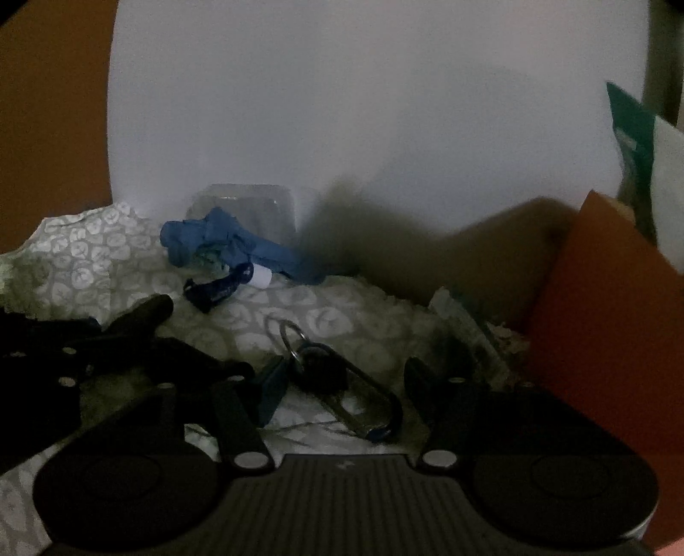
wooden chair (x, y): No wooden chair in view.
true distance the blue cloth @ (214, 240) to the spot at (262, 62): 0.11 m.
